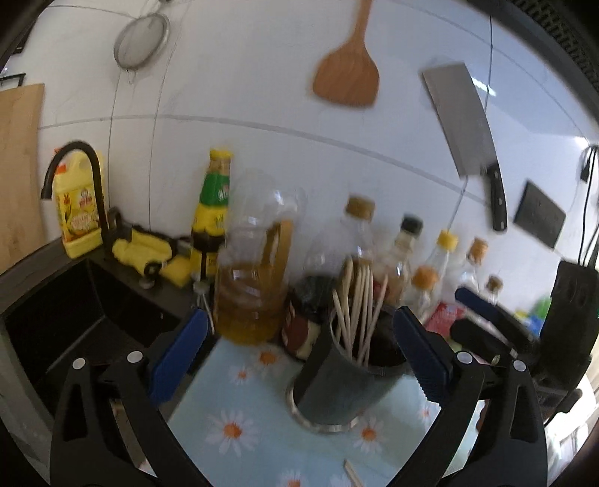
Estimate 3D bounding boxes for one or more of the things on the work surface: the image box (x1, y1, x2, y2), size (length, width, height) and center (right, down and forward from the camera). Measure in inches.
- dark gray cylindrical container: [286, 322, 407, 432], [4.1, 3.1, 6.3], [2.3, 6.6, 8.9] in

